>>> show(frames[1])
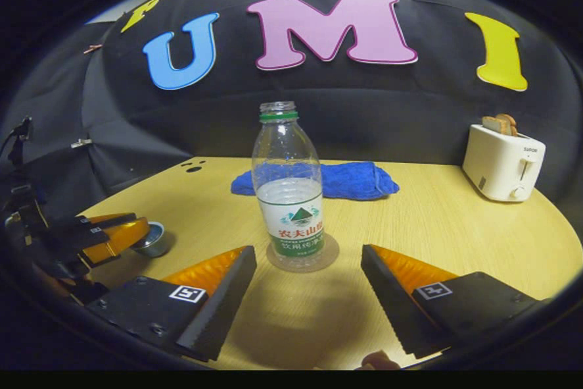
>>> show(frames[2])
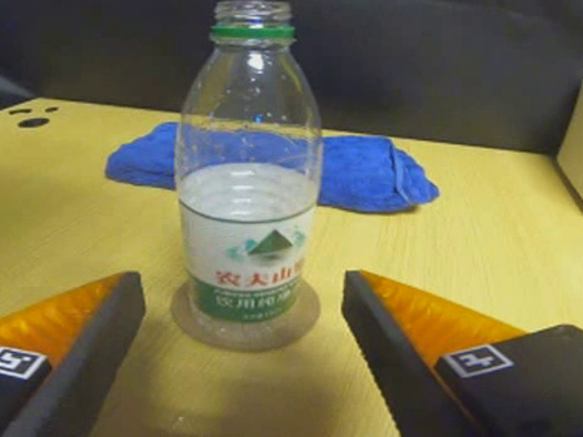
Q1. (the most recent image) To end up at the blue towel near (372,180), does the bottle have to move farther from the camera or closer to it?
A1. farther

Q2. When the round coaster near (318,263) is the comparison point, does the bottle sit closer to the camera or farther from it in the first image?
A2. closer

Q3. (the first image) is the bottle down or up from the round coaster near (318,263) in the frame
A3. up

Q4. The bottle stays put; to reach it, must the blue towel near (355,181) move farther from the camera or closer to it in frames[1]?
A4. closer

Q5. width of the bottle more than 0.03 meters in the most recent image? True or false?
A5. true

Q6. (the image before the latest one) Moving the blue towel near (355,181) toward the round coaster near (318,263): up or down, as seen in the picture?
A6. down

